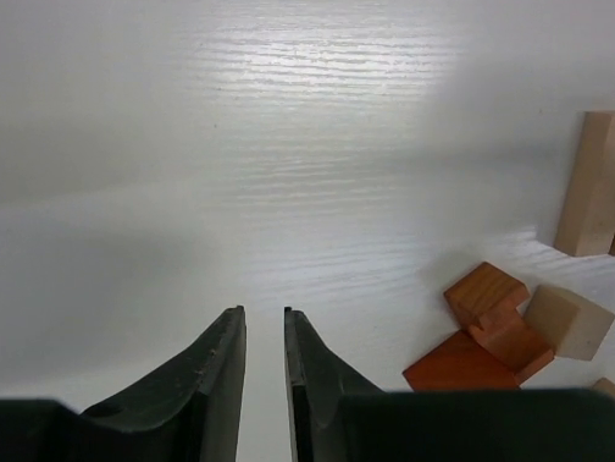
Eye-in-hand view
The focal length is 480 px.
Which is closer, the pale wood block at <611, 138> or the reddish-brown block at <487, 297>, to the gripper fingertips?
a) the pale wood block
b) the reddish-brown block

b

